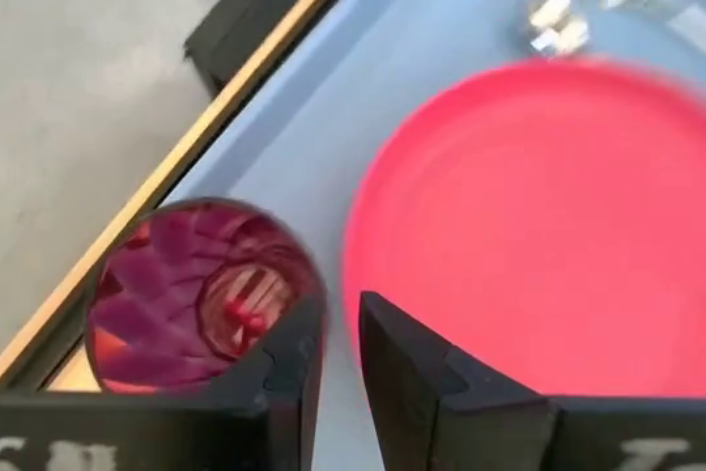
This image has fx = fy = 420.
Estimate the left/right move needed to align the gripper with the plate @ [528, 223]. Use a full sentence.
Relative to the jaws, the side-to-side position of the plate @ [528, 223] is 12.0 cm to the right.
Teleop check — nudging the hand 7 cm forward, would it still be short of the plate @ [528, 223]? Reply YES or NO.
YES
